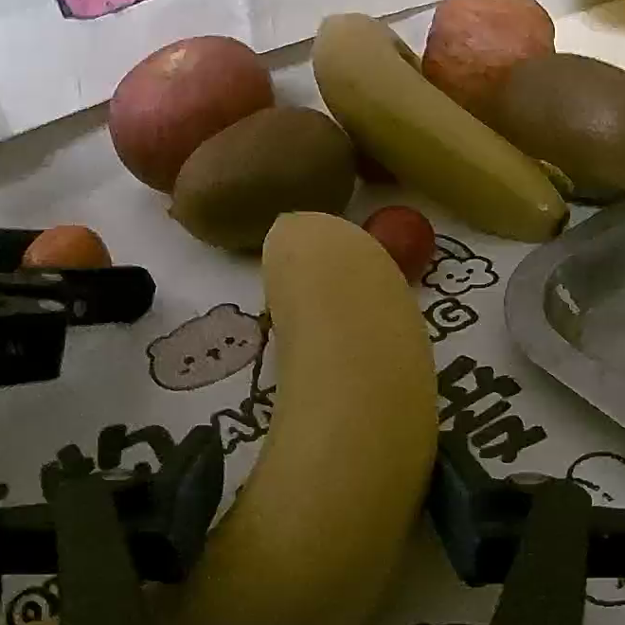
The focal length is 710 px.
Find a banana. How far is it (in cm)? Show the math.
Location: (448, 155)
Edges: (396, 175), (459, 106)
Apparent size = sqrt((459 - 396)^2 + (175 - 106)^2) = 93 px
True size ≈ 3.2 cm
Distance from the camera = focal length * true size / apparent size = 710 * 3.2 / 93 = 24.4 cm
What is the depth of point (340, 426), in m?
0.117
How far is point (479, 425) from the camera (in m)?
0.176
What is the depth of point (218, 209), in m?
0.232
